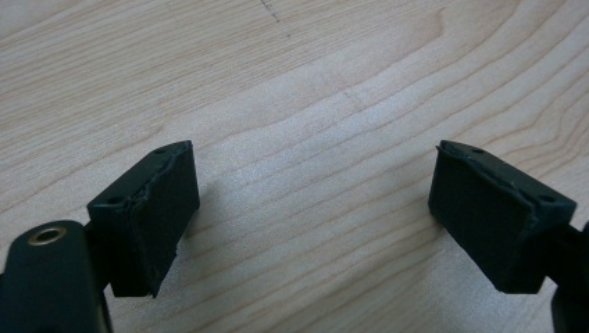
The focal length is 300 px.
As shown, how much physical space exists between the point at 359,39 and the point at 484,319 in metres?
0.12

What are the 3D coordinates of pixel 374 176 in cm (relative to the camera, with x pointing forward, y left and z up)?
(10.7, -2.8, -0.4)

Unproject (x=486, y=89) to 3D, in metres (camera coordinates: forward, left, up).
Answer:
(0.125, -0.080, 0.032)

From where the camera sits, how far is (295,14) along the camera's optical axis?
0.14m

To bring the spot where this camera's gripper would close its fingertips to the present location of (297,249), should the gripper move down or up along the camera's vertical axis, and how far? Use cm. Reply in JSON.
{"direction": "down", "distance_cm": 3.1}

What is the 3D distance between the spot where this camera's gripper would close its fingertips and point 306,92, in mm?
29

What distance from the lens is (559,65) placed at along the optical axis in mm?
131

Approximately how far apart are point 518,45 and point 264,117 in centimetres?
12.0

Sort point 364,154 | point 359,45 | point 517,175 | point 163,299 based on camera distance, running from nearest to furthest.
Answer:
point 517,175, point 163,299, point 364,154, point 359,45

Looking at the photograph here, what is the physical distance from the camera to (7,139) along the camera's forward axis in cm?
11.2

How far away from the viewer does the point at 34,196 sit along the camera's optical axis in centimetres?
10.3

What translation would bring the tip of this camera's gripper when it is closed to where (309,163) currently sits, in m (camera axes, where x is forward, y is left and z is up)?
(0.002, -0.001, -0.003)

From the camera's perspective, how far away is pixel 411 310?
0.09 m

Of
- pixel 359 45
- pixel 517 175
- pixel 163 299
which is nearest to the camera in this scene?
pixel 517 175

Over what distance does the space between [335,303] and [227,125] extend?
0.239 ft

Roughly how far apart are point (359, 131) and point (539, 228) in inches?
2.64

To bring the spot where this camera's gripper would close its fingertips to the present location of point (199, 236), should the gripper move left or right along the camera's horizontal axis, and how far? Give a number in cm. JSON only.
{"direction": "left", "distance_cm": 3.6}

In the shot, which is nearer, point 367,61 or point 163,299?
point 163,299

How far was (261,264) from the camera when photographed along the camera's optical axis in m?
0.10

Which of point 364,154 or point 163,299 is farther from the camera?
point 364,154

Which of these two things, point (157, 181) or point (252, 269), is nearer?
point (157, 181)

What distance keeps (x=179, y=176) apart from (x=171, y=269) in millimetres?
32

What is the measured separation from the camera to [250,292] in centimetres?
9.1

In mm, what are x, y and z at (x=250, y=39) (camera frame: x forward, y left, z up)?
(133, 20, 57)

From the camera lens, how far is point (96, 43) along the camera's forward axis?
5.17 inches

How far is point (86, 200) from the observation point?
10.2cm

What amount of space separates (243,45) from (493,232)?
0.12 meters
